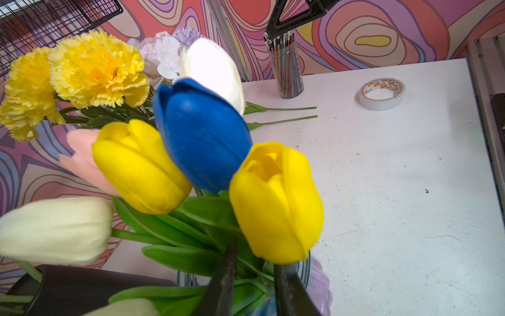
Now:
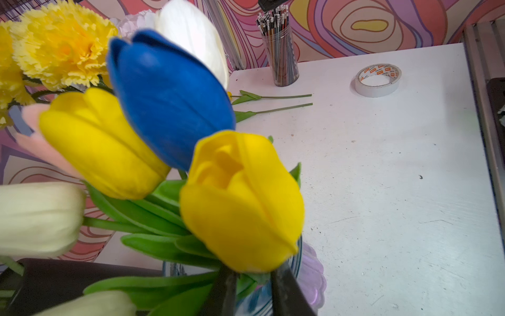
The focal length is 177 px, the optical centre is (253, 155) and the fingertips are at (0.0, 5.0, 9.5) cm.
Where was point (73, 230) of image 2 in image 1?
[104, 241]
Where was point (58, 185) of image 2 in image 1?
[91, 200]
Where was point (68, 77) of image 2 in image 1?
[96, 98]
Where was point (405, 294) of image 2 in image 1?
[413, 311]
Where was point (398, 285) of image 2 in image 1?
[406, 301]
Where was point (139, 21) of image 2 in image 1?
[157, 44]
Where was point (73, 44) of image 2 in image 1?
[102, 69]
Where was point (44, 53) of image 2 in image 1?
[77, 78]
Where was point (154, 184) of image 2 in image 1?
[180, 201]
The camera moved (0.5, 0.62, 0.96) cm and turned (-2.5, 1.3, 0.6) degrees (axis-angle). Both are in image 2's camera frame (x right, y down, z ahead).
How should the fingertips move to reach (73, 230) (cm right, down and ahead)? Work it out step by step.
Match in image 1: (104, 241)
Lens distortion: small
Without the rotation = (104, 241) rotated by (2.5, -1.3, -0.6) degrees = (101, 235)
Shift in x = 101 - 73 = 28 px
Pixels from centre = 101 - 253 = -152 px
Depth = (focal length × move right - pixels from centre × move ahead) / shift = (177 × 0.5 - (-152) × 0.96) / 28 = (88.5 - (-145.92)) / 28 = 234.42 / 28 = 8.4 cm
Right of the camera ≈ -8.6 cm
Down from the camera ≈ 3.4 cm
From the fingertips = (right, down, depth) - fingertips = (-8.6, 3.4, 8.4) - (0.0, 5.0, 9.5) = (-8.6, -1.6, -1.1) cm
Between the fingers? no
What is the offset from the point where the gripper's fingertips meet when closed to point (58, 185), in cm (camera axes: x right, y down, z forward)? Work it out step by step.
Match in image 1: (91, 200)
Lens distortion: small
Without the rotation = (91, 200) rotated by (2.5, -1.3, -0.6) degrees = (86, 194)
Shift in x = 86 - 58 = 28 px
Pixels from centre = 86 - 253 = -167 px
Depth = (focal length × move right - pixels from centre × move ahead) / shift = (177 × 0.5 - (-167) × 0.96) / 28 = (88.5 - (-160.32)) / 28 = 248.82 / 28 = 8.9 cm
Right of the camera = (x - centre x) × depth / focal length = (58 - 253) × 8.9 / 177 = -9.8 cm
Down from the camera = (y - centre y) × depth / focal length = (185 - 155) × 8.9 / 177 = 1.5 cm
From the fingertips = (right, down, depth) - fingertips = (-9.8, 1.5, 8.9) - (0.0, 5.0, 9.5) = (-9.8, -3.5, -0.6) cm
Between the fingers? no
